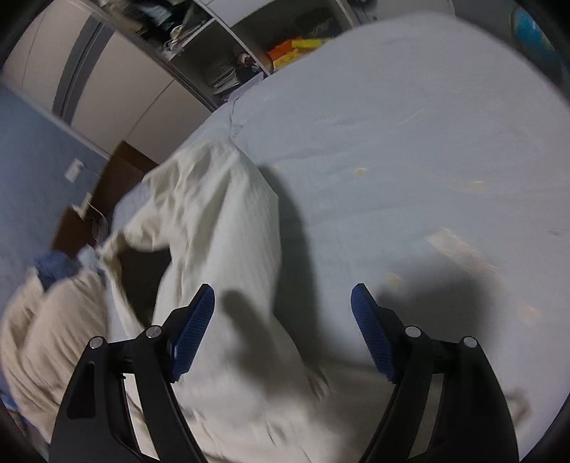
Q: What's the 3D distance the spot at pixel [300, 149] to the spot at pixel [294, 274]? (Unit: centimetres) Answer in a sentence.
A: The distance separating the spot at pixel [300, 149] and the spot at pixel [294, 274] is roughly 16.5 cm.
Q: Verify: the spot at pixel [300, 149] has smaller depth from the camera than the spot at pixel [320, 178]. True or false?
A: False
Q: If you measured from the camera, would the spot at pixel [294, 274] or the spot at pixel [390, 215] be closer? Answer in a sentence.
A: Measured from the camera, the closer of the spot at pixel [294, 274] and the spot at pixel [390, 215] is the spot at pixel [390, 215].
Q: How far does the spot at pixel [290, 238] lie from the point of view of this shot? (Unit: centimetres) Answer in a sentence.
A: From where the picture was taken, the spot at pixel [290, 238] is about 22.6 cm away.
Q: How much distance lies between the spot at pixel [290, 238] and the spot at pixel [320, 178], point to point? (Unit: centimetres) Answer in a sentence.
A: The distance separating the spot at pixel [290, 238] and the spot at pixel [320, 178] is roughly 7.5 cm.
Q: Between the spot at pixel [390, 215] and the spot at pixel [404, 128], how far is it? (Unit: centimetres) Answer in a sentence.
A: As the crow flies, the spot at pixel [404, 128] to the spot at pixel [390, 215] is 10.6 cm.
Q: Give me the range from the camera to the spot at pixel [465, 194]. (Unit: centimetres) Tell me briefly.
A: The spot at pixel [465, 194] sits 13.1 cm from the camera.
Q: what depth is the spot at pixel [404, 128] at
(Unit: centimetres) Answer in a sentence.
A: Seen from the camera, the spot at pixel [404, 128] lies at a depth of 18.9 cm.
